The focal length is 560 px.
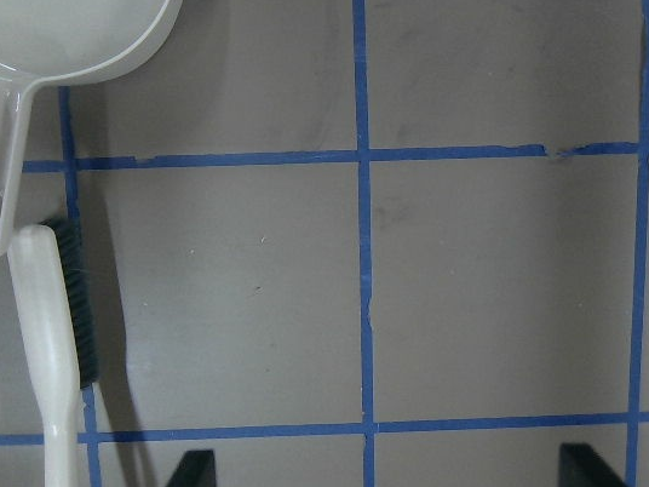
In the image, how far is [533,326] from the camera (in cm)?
48.5

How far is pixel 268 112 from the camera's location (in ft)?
1.542

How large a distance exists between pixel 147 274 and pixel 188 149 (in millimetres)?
112

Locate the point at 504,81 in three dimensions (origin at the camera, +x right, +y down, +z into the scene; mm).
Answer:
(149, -134, 465)

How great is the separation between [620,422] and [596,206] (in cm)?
19.6

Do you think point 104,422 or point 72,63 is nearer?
point 72,63

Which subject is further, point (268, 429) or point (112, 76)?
point (268, 429)

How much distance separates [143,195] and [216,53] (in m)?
0.132

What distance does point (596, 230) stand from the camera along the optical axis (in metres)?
0.476

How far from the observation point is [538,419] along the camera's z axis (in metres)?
0.493

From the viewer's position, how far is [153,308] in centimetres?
48.8

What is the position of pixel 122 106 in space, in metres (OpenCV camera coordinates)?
(-0.166, -0.113, 0.472)

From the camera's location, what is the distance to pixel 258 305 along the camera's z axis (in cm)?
48.6

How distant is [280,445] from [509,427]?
0.674 feet

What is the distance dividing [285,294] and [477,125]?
216 mm

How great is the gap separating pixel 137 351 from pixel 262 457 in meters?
0.144

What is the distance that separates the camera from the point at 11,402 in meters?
0.498

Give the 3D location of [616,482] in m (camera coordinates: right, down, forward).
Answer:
(0.064, 0.052, 0.119)

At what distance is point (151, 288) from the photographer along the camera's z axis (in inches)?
19.14

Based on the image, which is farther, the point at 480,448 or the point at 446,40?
the point at 480,448

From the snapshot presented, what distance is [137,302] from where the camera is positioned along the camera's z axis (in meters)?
0.488
